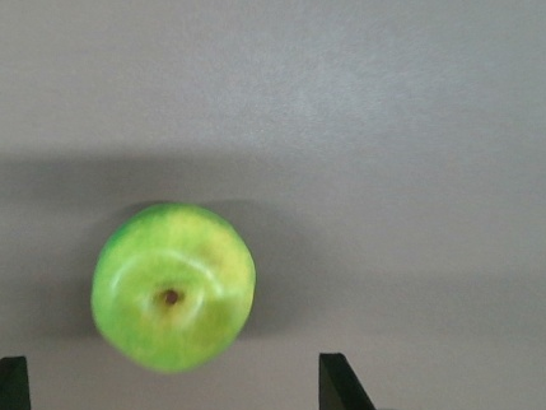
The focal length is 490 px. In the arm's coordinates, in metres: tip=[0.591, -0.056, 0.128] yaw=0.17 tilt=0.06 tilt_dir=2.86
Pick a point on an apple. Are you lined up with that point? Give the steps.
Apple: pixel (173, 275)
Where the gripper would land: (188, 303)
Gap right in the picture ≈ -0.006 m
Gap up in the picture ≈ 0.013 m
Picture right, in the arm's axes = (cos(yaw), sin(yaw)) = (cos(0.17), sin(0.17)) = (0.986, 0.169)
Picture up, in the arm's axes = (-sin(yaw), cos(yaw)) = (-0.169, 0.986)
Move = gap right × picture right + gap up × picture up = -0.006 × (0.986, 0.169) + 0.013 × (-0.169, 0.986) = (-0.008, 0.012) m
Goal = tip + move = (0.591, -0.056) + (-0.008, 0.012) = (0.583, -0.044) m
Length of the move = √((-0.008)² + 0.012²) = 0.014 m
Lined up (within 0.02 m)? 0.014 < 0.02, so yes
